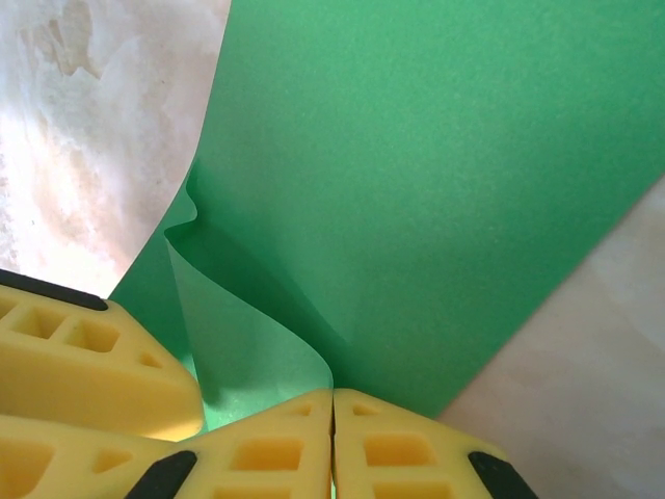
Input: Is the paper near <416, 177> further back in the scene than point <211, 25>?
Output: No.
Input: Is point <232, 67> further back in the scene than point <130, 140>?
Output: No.
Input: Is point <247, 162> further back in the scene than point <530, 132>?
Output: Yes.
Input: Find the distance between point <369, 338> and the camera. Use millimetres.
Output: 89 mm.
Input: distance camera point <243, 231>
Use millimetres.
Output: 108 mm.
